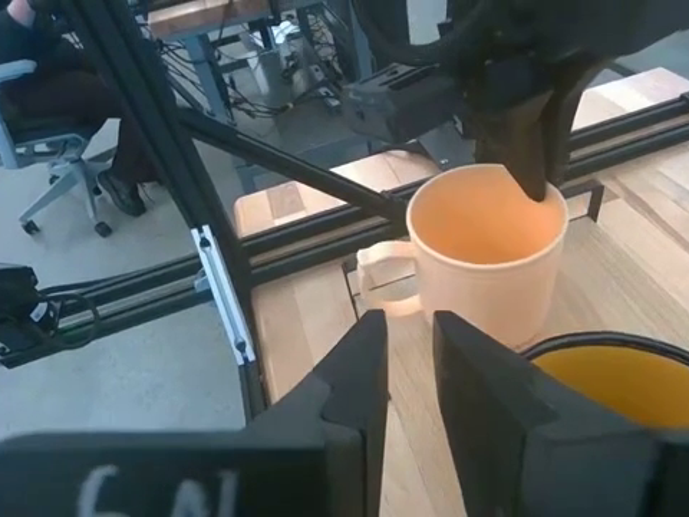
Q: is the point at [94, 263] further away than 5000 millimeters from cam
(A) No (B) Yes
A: (A) No
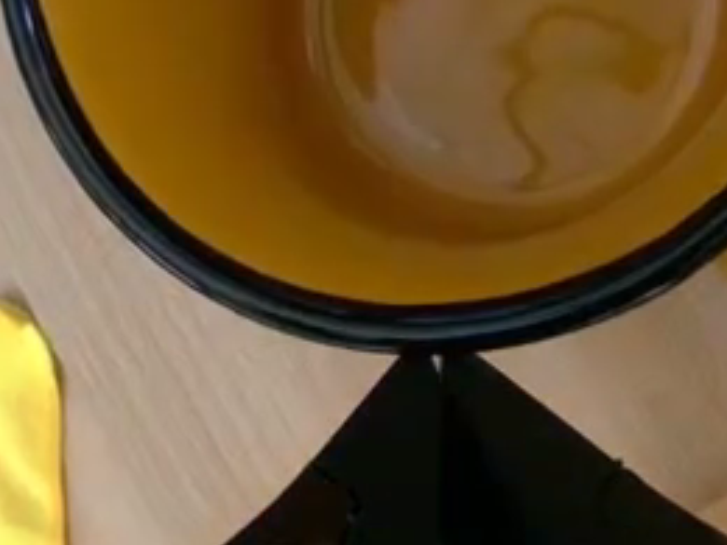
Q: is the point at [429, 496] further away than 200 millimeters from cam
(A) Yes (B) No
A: (B) No
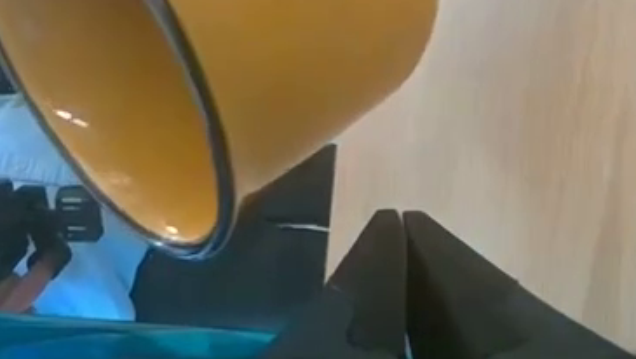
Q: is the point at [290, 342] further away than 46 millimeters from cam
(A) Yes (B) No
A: (A) Yes
